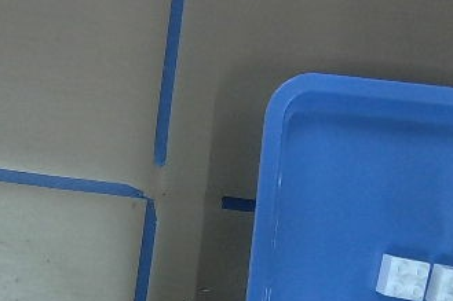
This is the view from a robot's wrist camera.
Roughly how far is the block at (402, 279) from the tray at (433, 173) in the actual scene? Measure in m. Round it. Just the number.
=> 0.09
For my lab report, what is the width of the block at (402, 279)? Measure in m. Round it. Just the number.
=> 0.04
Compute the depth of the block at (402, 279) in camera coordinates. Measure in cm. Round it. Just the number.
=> 51
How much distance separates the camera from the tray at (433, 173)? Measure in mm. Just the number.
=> 529
